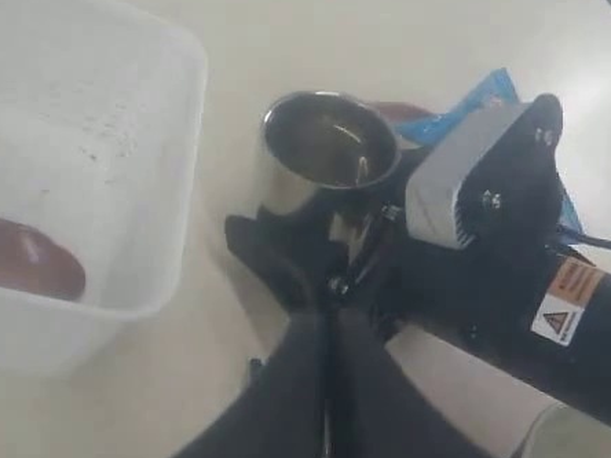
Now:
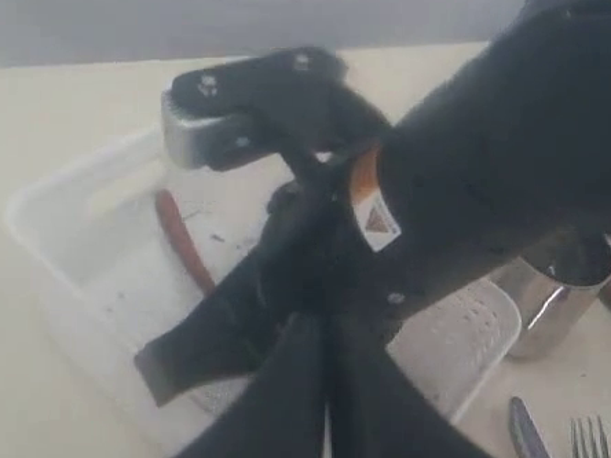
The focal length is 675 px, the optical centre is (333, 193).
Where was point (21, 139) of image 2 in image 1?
out of view
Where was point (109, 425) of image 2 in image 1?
out of view
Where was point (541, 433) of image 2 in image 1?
hidden
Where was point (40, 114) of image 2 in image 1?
out of view
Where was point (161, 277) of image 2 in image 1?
out of view
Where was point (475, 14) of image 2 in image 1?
out of view
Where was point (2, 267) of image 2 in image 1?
out of view
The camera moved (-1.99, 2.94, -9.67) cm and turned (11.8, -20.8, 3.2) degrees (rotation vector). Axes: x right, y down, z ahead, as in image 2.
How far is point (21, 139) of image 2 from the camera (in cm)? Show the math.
In image 1: out of view, so can't triangulate
Depth by eye ≈ 50.2 cm
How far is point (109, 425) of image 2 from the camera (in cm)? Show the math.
In image 1: out of view, so can't triangulate
Depth by eye ≈ 36.2 cm
